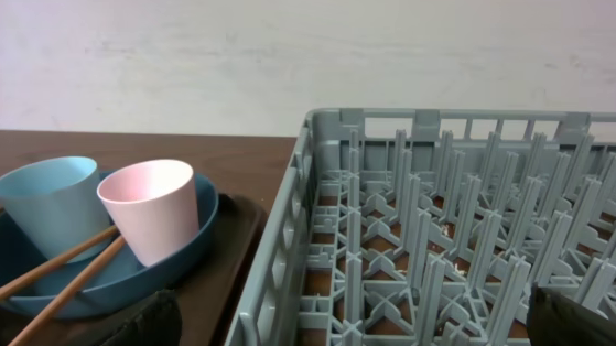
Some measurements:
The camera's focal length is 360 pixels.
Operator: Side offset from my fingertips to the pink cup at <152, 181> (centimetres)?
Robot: Roughly 18.3 cm to the left for the pink cup at <152, 181>.
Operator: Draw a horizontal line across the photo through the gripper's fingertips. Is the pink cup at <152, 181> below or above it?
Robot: The pink cup at <152, 181> appears above the gripper's fingertips in the photo.
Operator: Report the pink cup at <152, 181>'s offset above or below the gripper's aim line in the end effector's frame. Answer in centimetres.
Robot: For the arm to point straight at the pink cup at <152, 181>, its up/down shift in the tool frame is 6.1 cm down.
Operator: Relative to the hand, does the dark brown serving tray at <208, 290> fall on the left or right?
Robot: For the dark brown serving tray at <208, 290>, it's left.
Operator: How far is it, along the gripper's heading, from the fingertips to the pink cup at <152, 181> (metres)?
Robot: 0.233 m more.
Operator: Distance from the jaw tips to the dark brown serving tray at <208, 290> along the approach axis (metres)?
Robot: The dark brown serving tray at <208, 290>: 0.175 m.
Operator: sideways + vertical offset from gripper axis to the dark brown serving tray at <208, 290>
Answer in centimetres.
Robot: The in-plane displacement from the gripper axis to the dark brown serving tray at <208, 290> amounts to 12.1 cm to the left and 13.9 cm down.
